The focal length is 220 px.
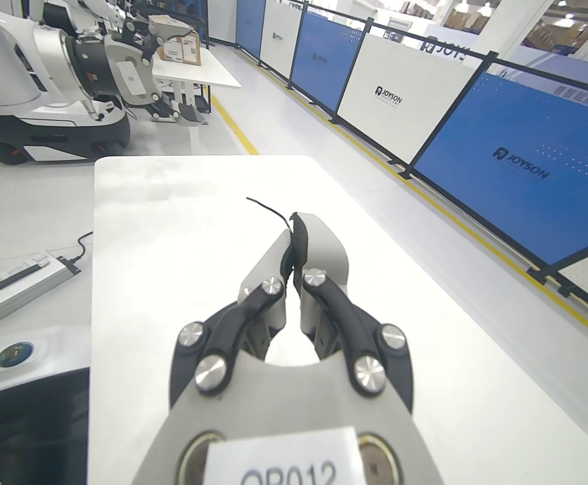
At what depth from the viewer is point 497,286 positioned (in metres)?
1.463

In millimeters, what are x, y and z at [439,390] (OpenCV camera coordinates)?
(213, 237, 307)

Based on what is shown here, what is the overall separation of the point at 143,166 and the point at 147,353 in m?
0.406

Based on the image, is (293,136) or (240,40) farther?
(240,40)

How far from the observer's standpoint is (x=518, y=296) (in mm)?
1447

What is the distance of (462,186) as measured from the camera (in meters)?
1.917

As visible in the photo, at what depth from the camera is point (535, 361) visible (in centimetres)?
115.4

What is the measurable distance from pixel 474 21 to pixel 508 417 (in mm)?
4089

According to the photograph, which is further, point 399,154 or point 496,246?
point 399,154

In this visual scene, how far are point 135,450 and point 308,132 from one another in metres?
2.597

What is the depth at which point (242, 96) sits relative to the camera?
8.582ft

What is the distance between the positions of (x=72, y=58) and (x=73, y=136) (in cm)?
138.5

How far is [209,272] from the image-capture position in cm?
33.9

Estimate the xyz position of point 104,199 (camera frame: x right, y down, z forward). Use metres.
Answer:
(-0.358, -0.060, 0.378)

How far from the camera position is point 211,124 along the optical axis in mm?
1994

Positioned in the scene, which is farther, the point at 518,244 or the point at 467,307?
the point at 518,244

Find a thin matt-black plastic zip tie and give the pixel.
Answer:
(268, 211)

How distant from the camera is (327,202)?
0.558 m
